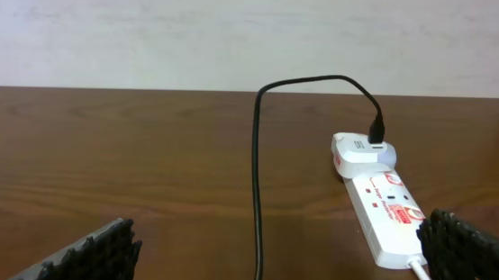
Input: What is the separation between the fingertips and the socket at (391,214)? Use m. Tell me briefly.
Output: 0.241 m from the fingertips.
